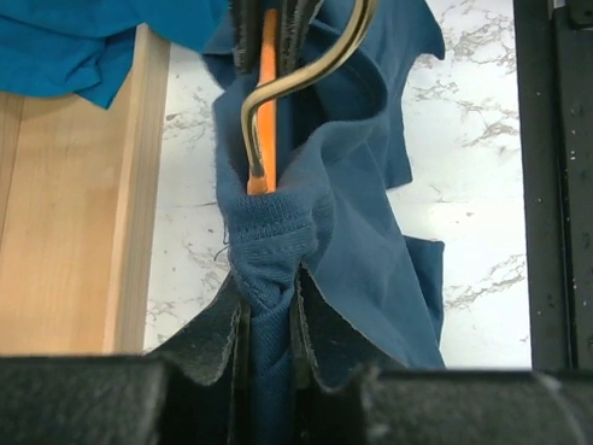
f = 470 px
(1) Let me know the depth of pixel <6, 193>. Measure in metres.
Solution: It's about 0.599 m away.
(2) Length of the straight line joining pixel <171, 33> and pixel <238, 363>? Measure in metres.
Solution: Just about 0.532 m.
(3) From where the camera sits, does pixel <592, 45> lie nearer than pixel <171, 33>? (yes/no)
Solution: Yes.
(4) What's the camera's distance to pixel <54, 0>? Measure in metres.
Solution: About 0.501 m.
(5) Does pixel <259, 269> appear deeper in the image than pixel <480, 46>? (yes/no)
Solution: No.
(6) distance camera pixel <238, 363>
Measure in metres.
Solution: It's roughly 0.089 m from the lens.
